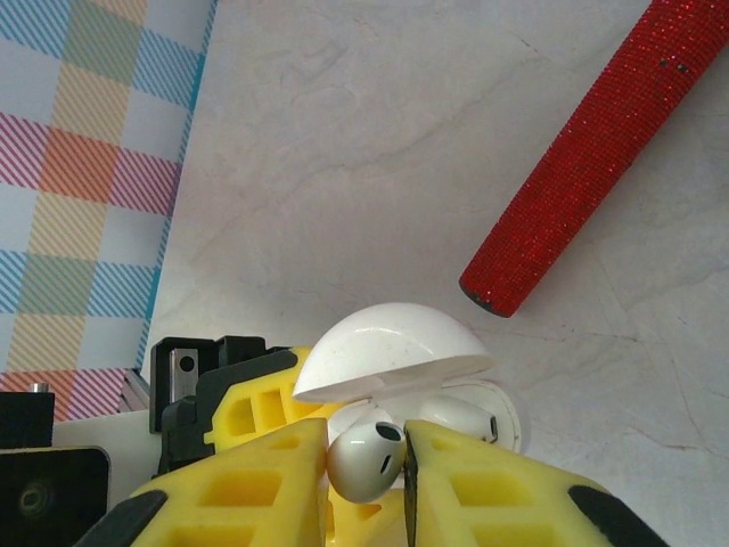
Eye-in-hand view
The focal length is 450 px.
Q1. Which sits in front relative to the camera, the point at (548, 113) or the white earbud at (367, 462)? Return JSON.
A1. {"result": "white earbud at (367, 462)"}

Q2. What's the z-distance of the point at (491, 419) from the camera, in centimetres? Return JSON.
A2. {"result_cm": 9.3}

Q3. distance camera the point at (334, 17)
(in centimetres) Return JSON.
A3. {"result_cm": 44.4}

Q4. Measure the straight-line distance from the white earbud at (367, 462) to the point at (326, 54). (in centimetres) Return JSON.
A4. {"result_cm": 44.9}

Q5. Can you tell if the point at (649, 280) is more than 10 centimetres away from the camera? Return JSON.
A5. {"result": true}

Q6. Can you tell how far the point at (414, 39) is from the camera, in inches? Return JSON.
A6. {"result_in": 14.4}

